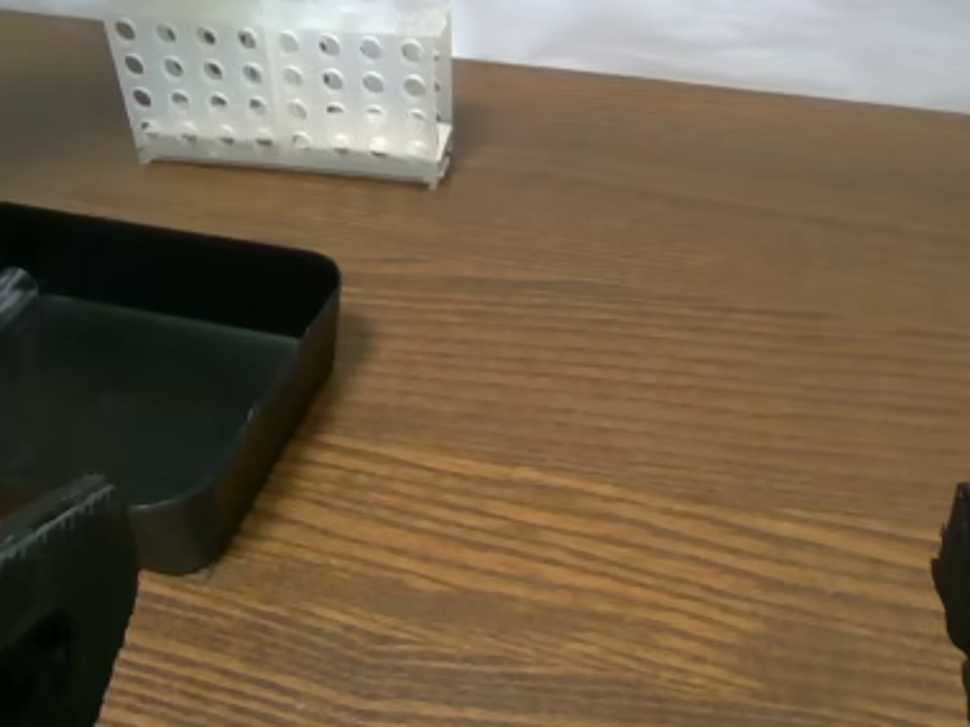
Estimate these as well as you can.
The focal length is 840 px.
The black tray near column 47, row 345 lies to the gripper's left.
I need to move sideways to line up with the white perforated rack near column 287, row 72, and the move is 15.6 cm left.
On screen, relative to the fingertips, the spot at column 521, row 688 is lower.
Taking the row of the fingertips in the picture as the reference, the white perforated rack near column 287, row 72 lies above it.
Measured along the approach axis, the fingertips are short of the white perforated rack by 34.9 cm.
